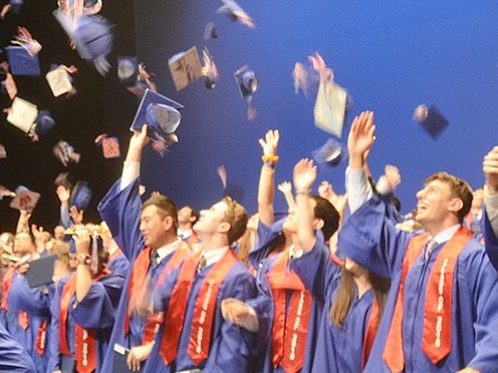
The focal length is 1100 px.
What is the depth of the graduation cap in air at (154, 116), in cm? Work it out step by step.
Edge pixels: (137, 108), (180, 123)
Physical span ≈ 24.2 cm
Span in pixels = √((180 − 137)² + (123 − 108)²) = 46 px
Depth = focal length × physical span ÷ span in pixels = 1100 × 24.2 ÷ 46 = 578.7 cm
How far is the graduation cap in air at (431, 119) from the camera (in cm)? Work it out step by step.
Edge pixels: (417, 106), (443, 132)
Physical span ≈ 24.0 cm
Span in pixels = √((443 − 417)² + (132 − 106)²) = 37 px
Depth = focal length × physical span ÷ span in pixels = 1100 × 24.0 ÷ 37 = 713.5 cm
